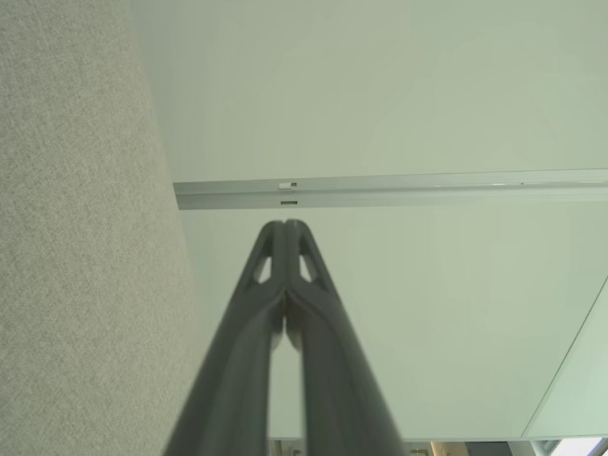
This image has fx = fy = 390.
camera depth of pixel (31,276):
197 mm
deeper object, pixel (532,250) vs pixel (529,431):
Pixel (529,431)
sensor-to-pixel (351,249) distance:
907 mm
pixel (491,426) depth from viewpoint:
1272 mm
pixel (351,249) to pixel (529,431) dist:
950 mm
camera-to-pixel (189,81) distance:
661 mm
